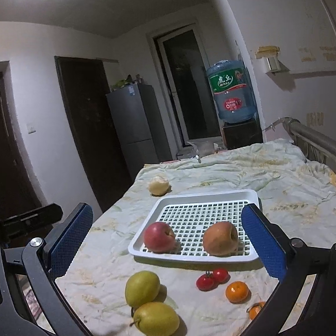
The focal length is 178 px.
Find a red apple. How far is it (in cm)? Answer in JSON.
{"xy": [159, 237], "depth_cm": 35.7}
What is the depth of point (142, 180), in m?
0.886
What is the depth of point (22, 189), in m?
1.280
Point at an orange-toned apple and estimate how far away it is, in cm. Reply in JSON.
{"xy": [220, 238], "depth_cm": 30.0}
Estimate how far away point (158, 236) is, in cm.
35.7
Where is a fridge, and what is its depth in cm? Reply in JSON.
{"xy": [138, 122], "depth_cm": 224.4}
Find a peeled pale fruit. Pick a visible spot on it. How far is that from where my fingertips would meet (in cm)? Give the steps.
Where the fingertips would meet: pixel (166, 202), depth ~ 12.9 cm
Peeled pale fruit: pixel (158, 185), depth ~ 67.7 cm
Forward = object depth - fingertip depth = 67.7 - 12.9 = 54.8 cm
Right of the fingertips ~ -2.7 cm
Down from the fingertips ~ 8.7 cm
Distance = sqrt(forward**2 + right**2 + down**2) = sqrt(54.8**2 + (-2.7)**2 + 8.7**2) = 55.6 cm
